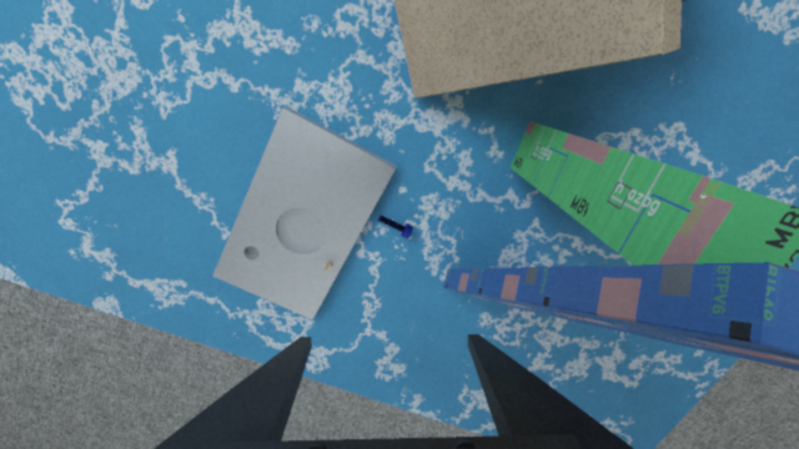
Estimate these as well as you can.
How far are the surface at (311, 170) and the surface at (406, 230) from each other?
8 centimetres

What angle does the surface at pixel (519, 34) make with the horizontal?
53 deg

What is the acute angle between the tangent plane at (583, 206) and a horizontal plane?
90 deg

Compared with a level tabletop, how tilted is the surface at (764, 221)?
0 deg

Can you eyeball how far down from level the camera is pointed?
69 deg

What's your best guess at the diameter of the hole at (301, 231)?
4 centimetres

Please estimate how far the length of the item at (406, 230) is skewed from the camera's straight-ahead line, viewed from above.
64 deg

